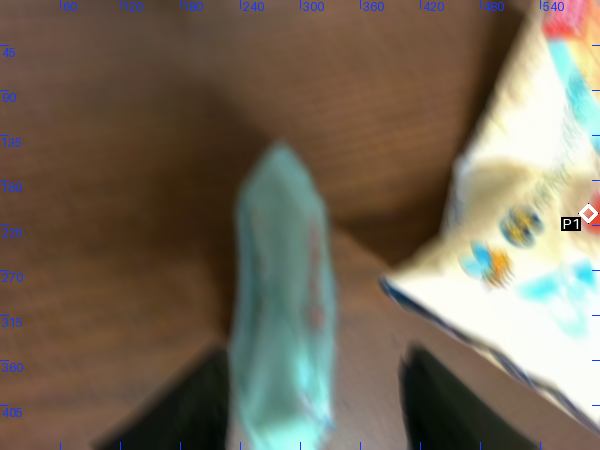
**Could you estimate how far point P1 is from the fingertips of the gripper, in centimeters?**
The gap is 14cm.

